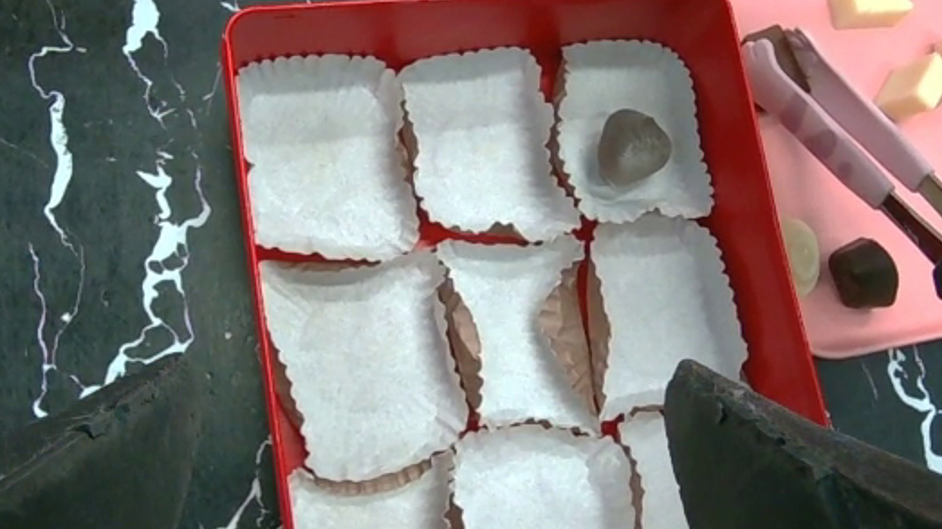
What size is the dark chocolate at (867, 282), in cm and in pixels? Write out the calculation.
True size ≈ 3.2 cm
Edge pixels: (852, 242), (877, 308)
Size in the image = √((877 − 852)² + (308 − 242)²) = 71 px
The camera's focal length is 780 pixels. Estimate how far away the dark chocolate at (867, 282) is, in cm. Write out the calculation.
Depth = focal length × true size / size in the image = 780 × 3.2 / 71 = 35.2 cm
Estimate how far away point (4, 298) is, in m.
0.296
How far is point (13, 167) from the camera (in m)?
0.305
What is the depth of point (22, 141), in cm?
30.8
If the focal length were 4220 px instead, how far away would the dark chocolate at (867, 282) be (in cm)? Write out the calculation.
Depth = focal length × true size / size in the image = 4220 × 3.2 / 71 = 190.2 cm
